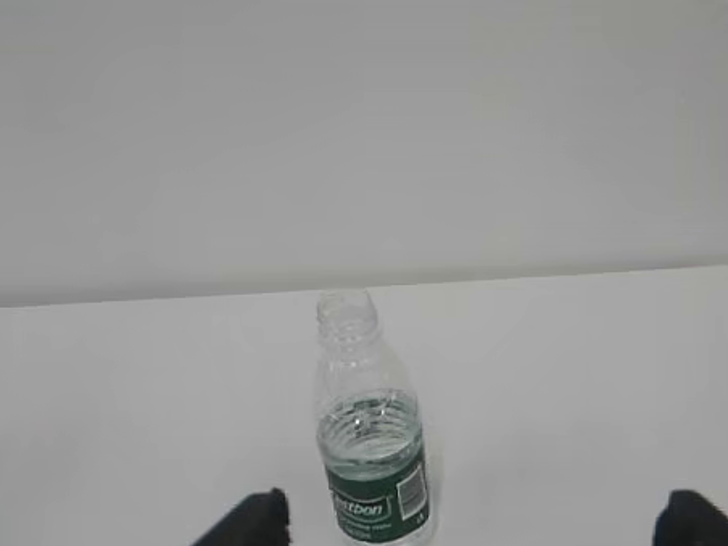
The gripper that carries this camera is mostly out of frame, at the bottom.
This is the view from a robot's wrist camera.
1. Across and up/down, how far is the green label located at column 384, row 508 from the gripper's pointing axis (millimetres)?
left: 41, down: 187
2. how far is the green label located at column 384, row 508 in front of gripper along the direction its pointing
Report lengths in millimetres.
269
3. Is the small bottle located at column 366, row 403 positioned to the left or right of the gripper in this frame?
left
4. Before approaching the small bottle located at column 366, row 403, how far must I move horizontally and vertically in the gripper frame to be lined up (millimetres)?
left: 47, down: 122
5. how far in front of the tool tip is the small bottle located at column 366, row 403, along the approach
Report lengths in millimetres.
273
